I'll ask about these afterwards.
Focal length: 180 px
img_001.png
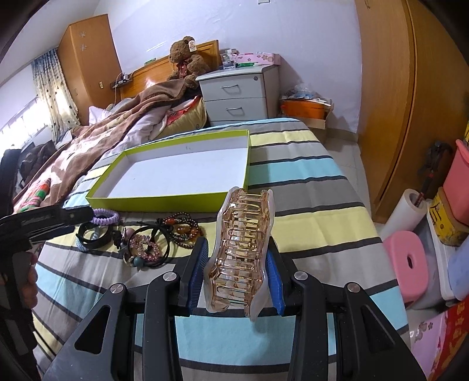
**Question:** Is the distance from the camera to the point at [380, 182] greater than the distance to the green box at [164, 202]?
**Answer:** Yes.

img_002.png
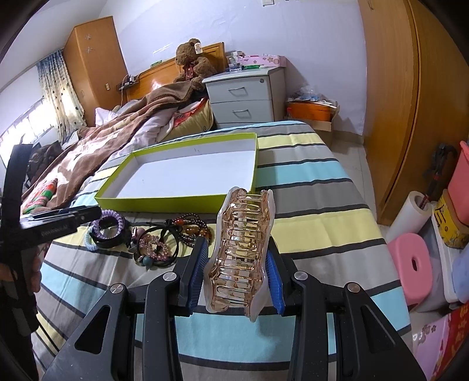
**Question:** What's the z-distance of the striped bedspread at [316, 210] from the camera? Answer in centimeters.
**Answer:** 19.2

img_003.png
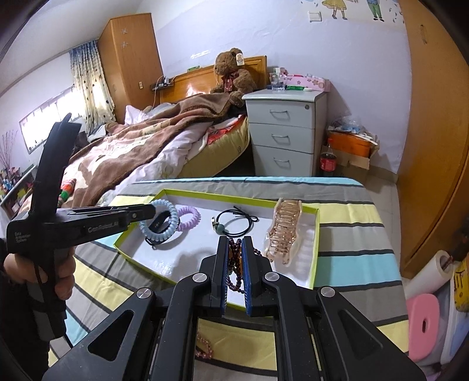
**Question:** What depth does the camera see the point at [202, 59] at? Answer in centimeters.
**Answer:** 137.4

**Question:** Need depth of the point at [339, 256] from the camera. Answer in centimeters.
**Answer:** 19.8

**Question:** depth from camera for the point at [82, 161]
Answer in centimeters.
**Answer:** 91.1

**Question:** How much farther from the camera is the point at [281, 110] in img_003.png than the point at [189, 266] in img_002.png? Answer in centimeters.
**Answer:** 73.8

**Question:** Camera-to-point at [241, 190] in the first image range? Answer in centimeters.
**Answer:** 12.0

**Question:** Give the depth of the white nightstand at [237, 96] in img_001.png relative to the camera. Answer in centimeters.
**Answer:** 89.1

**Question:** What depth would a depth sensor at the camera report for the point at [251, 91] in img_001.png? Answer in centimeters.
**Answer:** 84.5

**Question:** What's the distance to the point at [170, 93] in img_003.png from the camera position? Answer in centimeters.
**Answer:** 175.4

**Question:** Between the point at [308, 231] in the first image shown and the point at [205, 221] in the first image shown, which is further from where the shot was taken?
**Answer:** point at [205, 221] in the first image shown

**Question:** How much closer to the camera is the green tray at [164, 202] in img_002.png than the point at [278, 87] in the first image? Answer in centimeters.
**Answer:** 86.0

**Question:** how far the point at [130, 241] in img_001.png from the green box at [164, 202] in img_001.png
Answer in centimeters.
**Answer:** 6.5

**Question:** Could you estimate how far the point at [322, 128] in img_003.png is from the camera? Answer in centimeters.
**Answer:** 92.9

